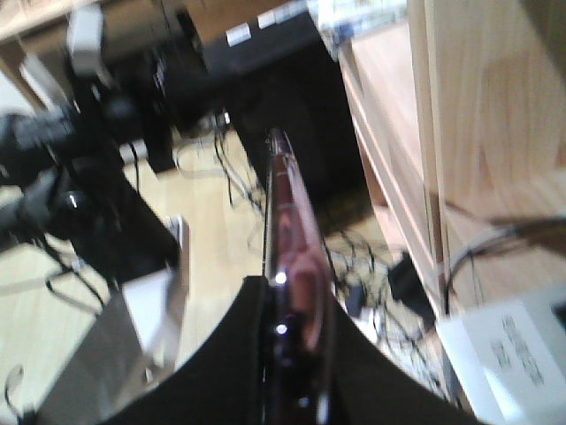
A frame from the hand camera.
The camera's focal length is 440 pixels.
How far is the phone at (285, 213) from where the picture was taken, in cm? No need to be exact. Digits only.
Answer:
11
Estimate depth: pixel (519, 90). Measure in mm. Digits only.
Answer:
364
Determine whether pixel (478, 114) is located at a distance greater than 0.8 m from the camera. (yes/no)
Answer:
No.
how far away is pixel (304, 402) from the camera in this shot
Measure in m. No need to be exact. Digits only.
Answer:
0.07
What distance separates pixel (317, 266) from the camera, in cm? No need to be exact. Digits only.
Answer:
10
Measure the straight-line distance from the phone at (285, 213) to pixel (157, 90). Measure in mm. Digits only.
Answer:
334
